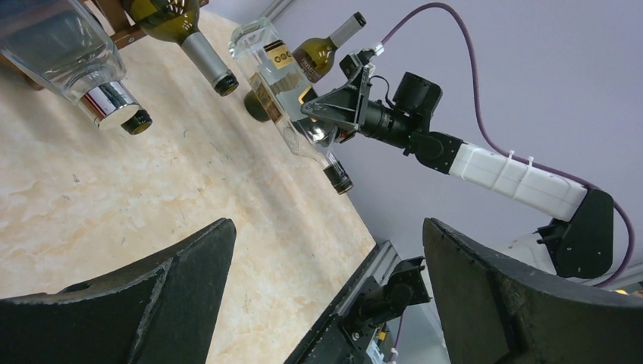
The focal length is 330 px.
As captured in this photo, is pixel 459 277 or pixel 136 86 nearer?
pixel 459 277

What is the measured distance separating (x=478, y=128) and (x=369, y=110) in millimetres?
415

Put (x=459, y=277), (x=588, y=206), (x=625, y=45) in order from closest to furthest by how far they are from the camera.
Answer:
1. (x=459, y=277)
2. (x=588, y=206)
3. (x=625, y=45)

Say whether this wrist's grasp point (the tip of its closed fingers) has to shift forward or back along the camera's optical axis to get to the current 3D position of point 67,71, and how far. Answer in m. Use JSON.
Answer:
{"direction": "forward", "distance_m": 0.073}

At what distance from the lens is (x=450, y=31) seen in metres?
0.79

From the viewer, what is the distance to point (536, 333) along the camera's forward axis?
68mm

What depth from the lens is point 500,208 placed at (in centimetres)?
80.5

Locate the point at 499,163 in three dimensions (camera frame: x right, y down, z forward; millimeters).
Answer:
(259, -28, 490)

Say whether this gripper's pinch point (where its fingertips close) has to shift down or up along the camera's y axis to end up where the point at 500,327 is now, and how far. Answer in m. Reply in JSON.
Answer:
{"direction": "down", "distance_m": 0.017}

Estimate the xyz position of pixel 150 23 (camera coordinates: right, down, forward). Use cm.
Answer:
(-19.2, -17.2, 35.2)

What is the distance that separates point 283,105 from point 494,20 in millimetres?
593

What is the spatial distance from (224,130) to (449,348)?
55.7 cm

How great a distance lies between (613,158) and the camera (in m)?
0.71

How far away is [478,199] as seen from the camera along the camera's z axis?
82.2cm

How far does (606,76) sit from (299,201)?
70.4 cm

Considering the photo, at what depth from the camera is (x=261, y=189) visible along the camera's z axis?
593 millimetres

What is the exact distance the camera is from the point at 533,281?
0.253 ft

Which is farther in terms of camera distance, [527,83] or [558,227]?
[527,83]

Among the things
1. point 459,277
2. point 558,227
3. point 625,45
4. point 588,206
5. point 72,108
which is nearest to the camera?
point 459,277

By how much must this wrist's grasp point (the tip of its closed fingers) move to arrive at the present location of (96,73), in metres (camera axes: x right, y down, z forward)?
(-0.167, -0.098, 0.086)

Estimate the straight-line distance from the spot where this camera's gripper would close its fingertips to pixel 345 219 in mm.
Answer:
654

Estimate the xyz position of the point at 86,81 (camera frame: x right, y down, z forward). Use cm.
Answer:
(-17.3, -7.2, 23.2)

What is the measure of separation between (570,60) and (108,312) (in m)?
0.91

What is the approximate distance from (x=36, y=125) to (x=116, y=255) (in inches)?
6.34

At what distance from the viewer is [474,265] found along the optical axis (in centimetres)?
9.5

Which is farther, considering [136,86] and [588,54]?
[588,54]

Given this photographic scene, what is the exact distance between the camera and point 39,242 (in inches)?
11.45
